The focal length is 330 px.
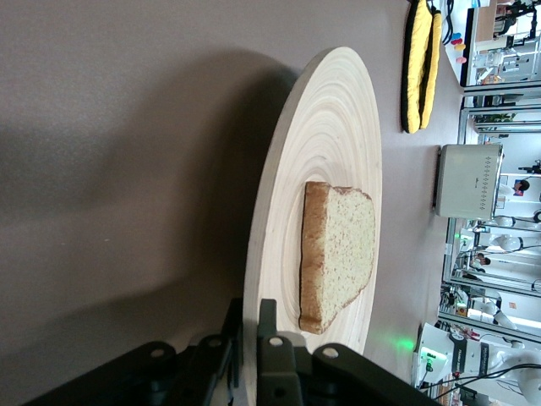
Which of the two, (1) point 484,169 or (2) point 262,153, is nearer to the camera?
(2) point 262,153

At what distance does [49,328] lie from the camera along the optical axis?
0.432ft

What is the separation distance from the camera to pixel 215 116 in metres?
0.198

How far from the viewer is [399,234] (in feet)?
2.252

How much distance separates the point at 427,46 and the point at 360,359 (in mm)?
713

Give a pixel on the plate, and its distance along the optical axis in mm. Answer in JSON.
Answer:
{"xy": [330, 127], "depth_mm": 256}

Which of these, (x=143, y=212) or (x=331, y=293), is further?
(x=331, y=293)

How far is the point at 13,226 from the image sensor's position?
4.66 inches

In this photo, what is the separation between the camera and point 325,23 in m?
0.308

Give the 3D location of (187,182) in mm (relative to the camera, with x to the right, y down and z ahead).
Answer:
(-48, -14, 185)

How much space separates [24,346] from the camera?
125mm

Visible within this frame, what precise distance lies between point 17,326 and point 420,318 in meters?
1.226

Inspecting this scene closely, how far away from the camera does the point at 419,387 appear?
3.859 ft

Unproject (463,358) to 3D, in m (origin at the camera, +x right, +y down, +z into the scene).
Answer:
(0.635, 0.505, 1.083)

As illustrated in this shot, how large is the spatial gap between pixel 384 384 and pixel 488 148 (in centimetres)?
115.4

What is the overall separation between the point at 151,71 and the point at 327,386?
15.6cm

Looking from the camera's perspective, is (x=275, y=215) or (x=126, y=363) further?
(x=275, y=215)

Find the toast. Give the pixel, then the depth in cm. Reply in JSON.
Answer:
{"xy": [343, 253], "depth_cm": 27.7}

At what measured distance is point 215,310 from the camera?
0.709ft
